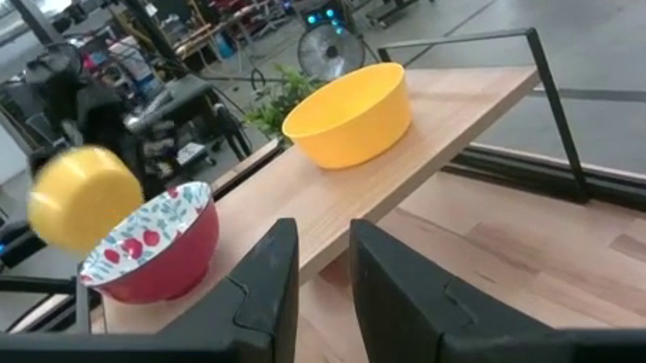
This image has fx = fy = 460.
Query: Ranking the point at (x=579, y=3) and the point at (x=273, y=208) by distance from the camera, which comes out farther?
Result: That would be the point at (x=579, y=3).
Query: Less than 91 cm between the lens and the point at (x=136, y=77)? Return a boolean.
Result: False
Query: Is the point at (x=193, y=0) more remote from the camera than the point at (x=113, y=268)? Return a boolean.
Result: True
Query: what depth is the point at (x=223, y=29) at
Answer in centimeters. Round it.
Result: 418 cm.
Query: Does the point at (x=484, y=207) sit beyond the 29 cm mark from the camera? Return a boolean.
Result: True
